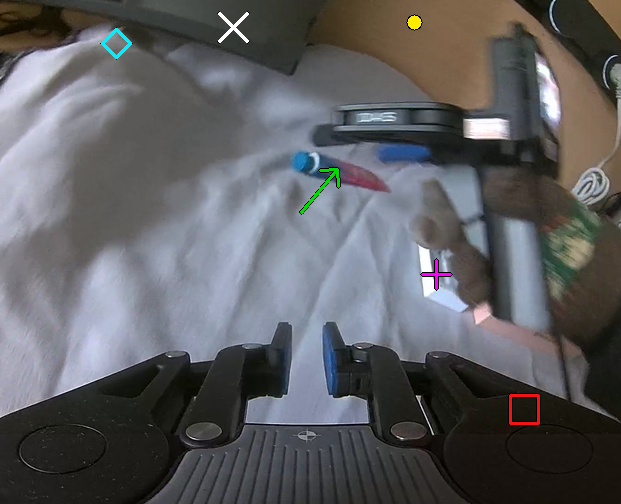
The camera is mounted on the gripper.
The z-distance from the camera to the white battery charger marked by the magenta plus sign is 30 cm.
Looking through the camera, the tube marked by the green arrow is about 34 cm away.
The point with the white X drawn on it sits 26 cm from the camera.
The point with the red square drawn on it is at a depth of 6 cm.
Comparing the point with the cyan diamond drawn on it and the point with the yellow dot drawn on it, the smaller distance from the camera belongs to the point with the cyan diamond drawn on it.
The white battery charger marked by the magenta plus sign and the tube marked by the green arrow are 14 cm apart.
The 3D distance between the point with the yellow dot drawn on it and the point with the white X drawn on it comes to 24 cm.
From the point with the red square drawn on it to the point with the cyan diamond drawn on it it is 35 cm.
